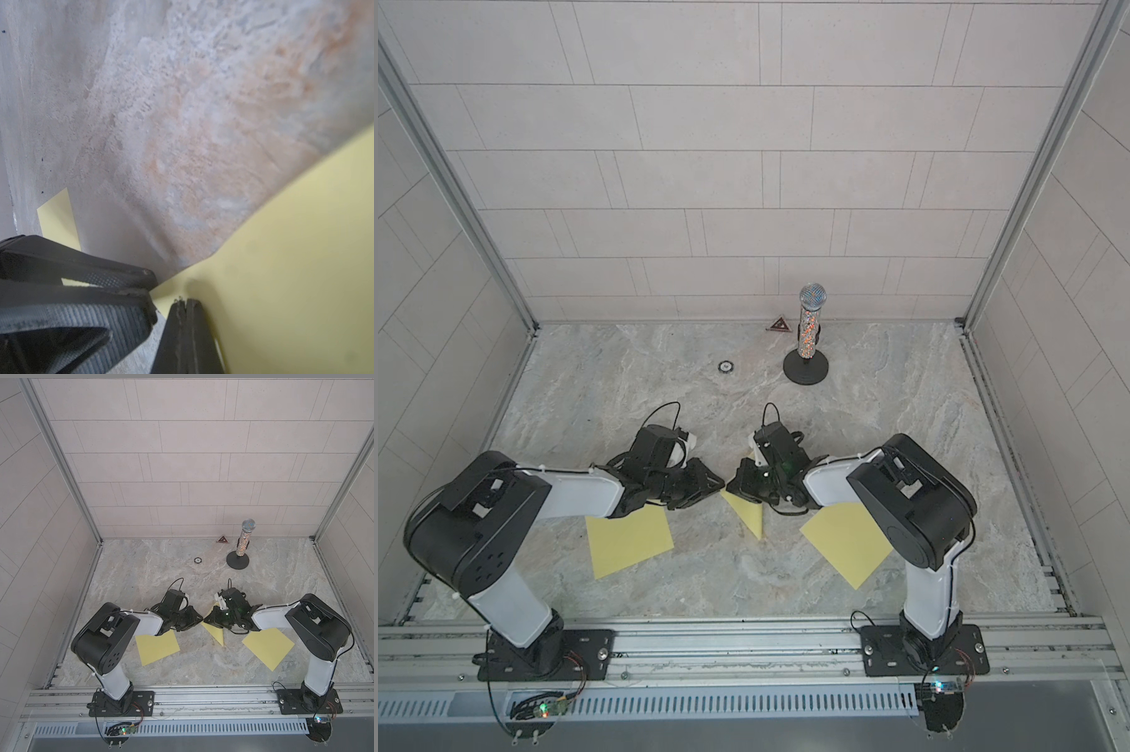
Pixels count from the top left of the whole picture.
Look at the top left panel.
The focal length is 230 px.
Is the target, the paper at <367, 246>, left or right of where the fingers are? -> right
